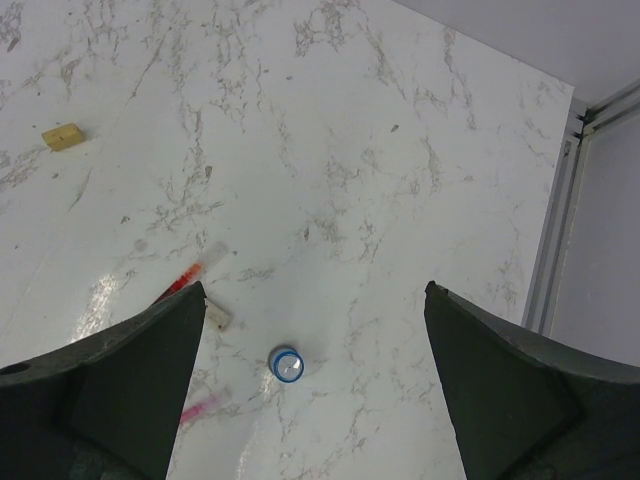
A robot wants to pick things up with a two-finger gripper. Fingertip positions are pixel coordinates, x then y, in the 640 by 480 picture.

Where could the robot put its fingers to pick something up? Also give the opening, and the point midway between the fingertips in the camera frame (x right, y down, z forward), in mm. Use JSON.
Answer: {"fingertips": [[53, 118], [81, 163]], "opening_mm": 59, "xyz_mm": [-264, -106, 407]}

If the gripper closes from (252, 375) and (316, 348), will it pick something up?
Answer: Yes

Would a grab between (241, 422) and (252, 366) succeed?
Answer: No

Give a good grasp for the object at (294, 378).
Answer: [[265, 380], [305, 346]]

